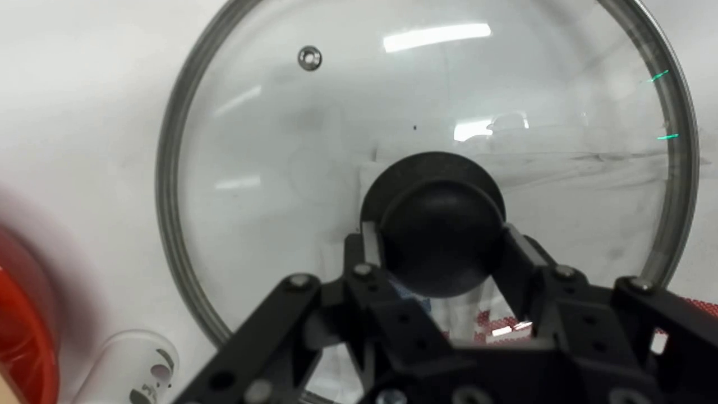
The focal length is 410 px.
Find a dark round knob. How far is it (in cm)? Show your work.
Pixel: (442, 220)
Edges: (381, 219), (491, 253)
Span in the image = sqrt((491 - 381)**2 + (253 - 219)**2) = 115 px
Actual span ~ 4.3 cm
Depth = focal length * actual span / span in the image = 410 * 4.3 / 115 = 15.3 cm
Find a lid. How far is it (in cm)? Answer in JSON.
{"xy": [330, 87], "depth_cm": 21.4}
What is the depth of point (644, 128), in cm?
23.1
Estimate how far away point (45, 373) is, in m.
0.191
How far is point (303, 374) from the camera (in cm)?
11.3
